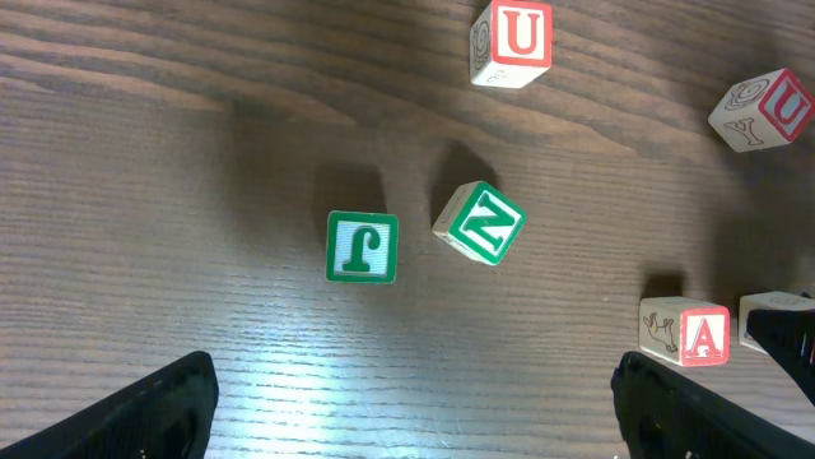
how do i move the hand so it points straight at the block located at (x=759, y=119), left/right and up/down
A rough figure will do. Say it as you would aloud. right: nineteen centimetres, up: three centimetres
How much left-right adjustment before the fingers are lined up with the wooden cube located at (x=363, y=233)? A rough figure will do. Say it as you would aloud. left: two centimetres
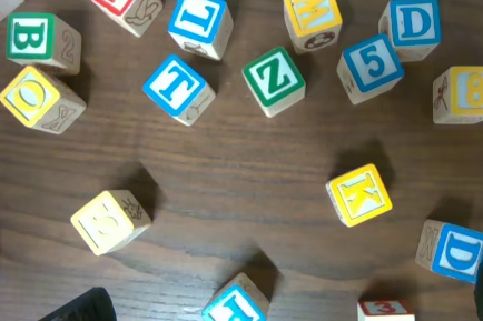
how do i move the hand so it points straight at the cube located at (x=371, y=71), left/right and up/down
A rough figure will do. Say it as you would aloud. right: five centimetres, up: four centimetres
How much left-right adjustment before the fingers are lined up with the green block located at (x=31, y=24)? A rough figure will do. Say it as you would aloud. left: sixteen centimetres
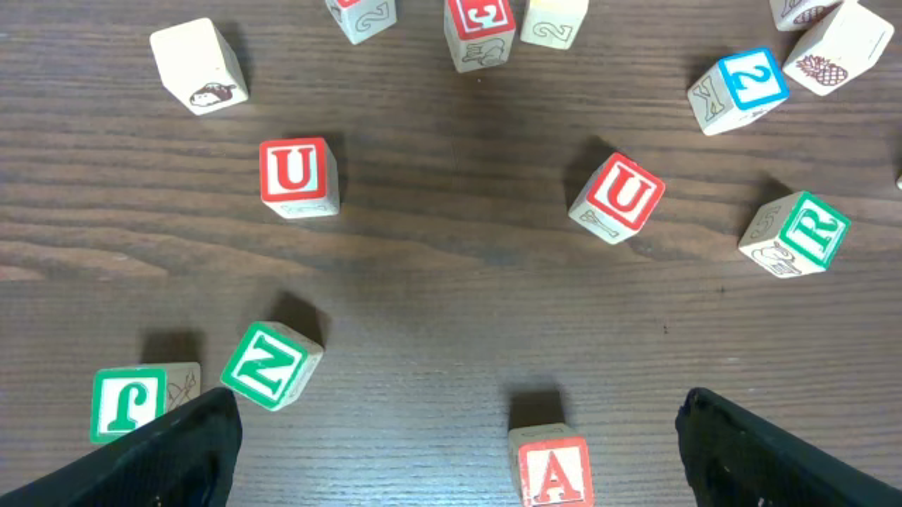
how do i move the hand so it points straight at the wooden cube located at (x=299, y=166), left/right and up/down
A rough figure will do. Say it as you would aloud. left: seven centimetres, up: two centimetres
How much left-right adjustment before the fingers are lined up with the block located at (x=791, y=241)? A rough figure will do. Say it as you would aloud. right: sixteen centimetres
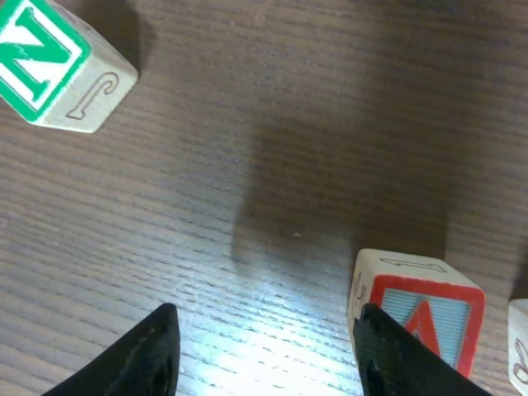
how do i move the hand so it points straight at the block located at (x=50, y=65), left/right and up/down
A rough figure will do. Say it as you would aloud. left: six centimetres, up: six centimetres
